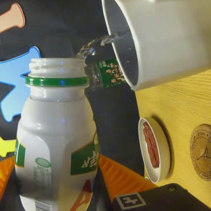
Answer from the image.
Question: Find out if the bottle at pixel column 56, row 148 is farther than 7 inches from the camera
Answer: No.

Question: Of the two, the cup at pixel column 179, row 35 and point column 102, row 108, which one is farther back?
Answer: Point column 102, row 108.

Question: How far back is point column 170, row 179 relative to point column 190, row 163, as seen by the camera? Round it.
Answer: 4 inches.

